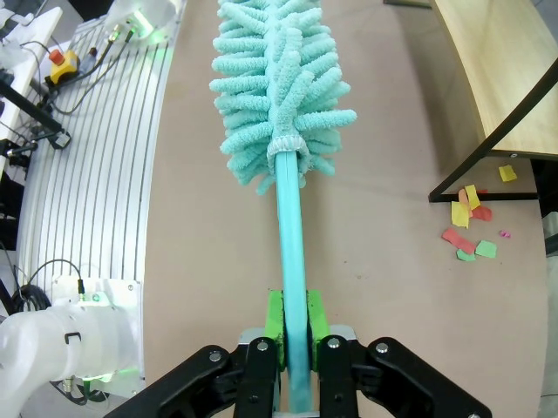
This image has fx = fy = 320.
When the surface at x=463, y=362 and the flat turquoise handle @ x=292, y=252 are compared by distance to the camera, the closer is the flat turquoise handle @ x=292, y=252.
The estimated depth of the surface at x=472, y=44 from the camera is 10.3 in.
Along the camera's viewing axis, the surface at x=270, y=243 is 15.9 in out.
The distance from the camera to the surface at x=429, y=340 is 13.8 in.
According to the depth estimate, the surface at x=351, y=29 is 18.4 in from the camera.
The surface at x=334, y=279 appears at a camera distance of 15.1 in.
